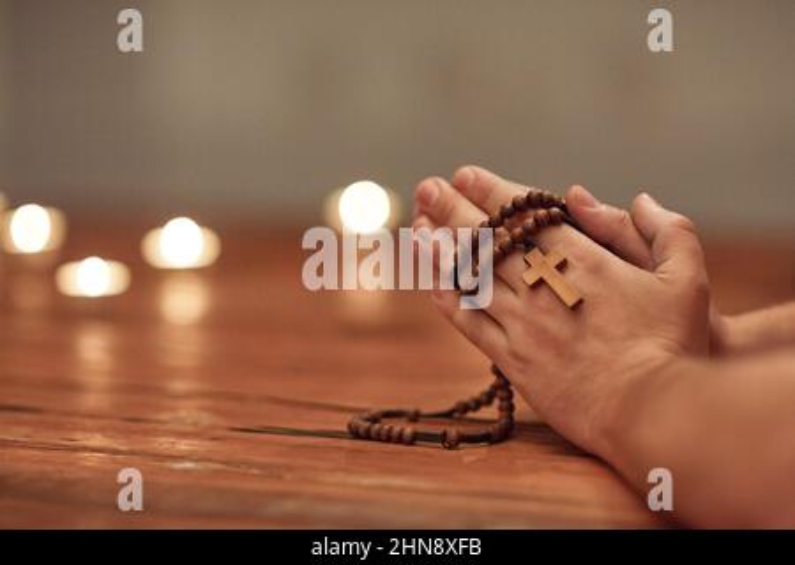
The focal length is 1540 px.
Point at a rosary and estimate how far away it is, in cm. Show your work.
Location: (500, 387)
Edge pixels: (424, 442), (559, 196)
Apparent span = √((559 - 424)² + (442 - 196)²) = 281 px
True span ≈ 15.1 cm
Depth = focal length · true span / apparent span = 1540 · 15.1 / 281 = 82.8 cm
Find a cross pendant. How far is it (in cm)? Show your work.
Location: (550, 276)
Edge pixels: (529, 253), (578, 302)
Apparent span = √((578 - 529)² + (302 - 253)²) = 69 px
True span ≈ 3.7 cm
Depth = focal length · true span / apparent span = 1540 · 3.7 / 69 = 82.6 cm
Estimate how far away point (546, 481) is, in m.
0.751
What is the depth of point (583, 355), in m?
0.790
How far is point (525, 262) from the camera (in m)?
0.838
